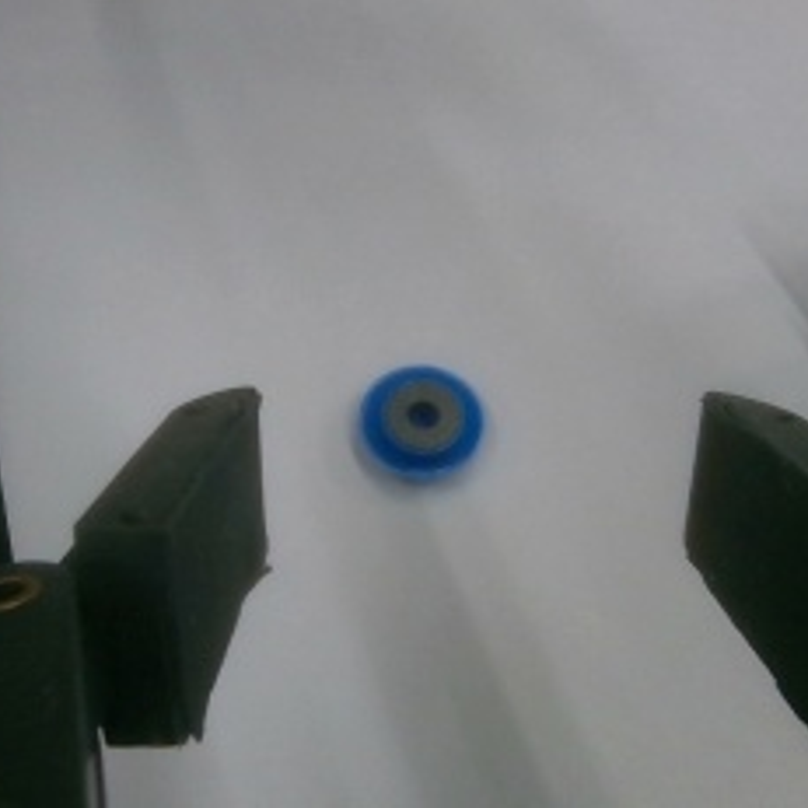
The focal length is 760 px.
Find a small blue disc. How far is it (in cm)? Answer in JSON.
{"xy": [421, 410], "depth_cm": 18.0}
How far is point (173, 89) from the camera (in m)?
0.23
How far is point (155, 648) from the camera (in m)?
0.07
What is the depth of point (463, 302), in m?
0.20
